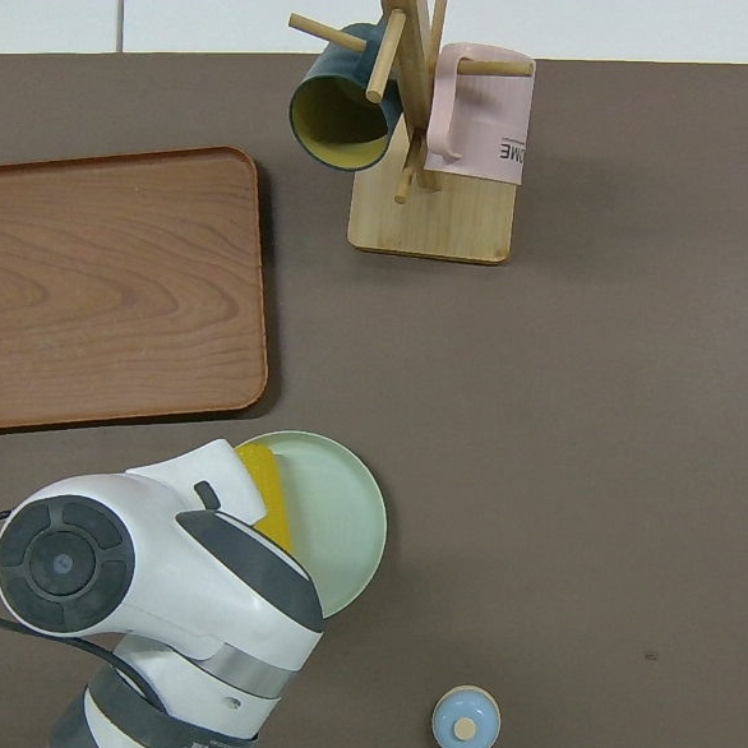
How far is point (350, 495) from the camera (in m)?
0.85
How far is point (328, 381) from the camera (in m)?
0.85
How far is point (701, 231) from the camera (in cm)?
87.6
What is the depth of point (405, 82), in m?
0.67
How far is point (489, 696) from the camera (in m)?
0.82
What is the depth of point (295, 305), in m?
0.87
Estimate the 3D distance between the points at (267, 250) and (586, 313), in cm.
32.2
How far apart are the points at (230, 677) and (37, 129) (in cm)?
67.7
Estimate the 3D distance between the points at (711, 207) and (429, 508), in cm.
41.3
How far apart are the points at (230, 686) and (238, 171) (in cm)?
57.7
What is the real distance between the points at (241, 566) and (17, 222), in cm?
58.3
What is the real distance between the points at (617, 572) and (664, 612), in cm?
5.9
